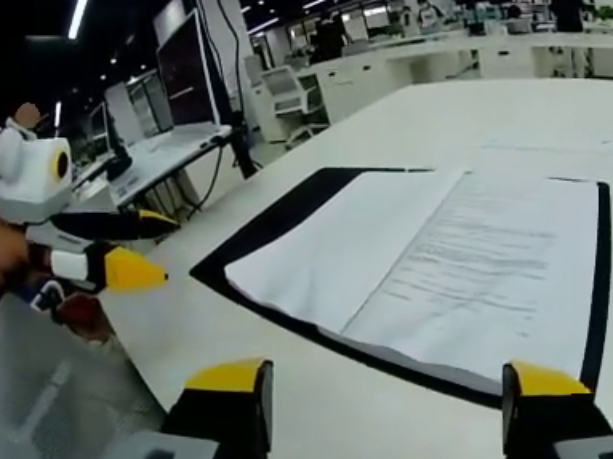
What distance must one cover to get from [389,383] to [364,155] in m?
0.48

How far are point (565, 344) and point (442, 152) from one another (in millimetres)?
416

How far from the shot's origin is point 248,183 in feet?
2.37

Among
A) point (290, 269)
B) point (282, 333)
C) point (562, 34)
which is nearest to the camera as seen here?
point (282, 333)

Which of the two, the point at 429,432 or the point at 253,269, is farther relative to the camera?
the point at 253,269

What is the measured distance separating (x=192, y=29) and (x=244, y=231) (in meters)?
0.39

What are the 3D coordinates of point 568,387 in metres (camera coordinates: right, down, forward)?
(0.076, 0.050, 0.071)

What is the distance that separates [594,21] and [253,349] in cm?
551.3

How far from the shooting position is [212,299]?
0.40 m

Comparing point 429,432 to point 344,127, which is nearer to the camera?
point 429,432

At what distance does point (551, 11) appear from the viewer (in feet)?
9.03

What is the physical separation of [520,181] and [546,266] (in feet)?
0.53

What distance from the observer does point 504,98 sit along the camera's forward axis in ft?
2.29

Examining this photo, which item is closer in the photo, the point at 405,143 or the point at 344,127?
the point at 405,143

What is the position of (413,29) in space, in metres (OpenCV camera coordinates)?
(1.662, -3.429, 4.816)

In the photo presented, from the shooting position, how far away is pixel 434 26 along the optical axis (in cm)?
463.5

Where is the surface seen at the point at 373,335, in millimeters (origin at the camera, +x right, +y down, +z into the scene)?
(50, 83, 250)

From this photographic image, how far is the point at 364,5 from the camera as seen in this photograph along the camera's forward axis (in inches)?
200.37

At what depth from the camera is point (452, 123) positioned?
632 millimetres

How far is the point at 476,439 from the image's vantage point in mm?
158

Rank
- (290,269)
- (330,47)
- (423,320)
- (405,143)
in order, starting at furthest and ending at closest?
(330,47), (405,143), (290,269), (423,320)

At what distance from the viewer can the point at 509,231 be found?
11.24 inches

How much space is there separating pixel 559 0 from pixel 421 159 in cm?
434.4
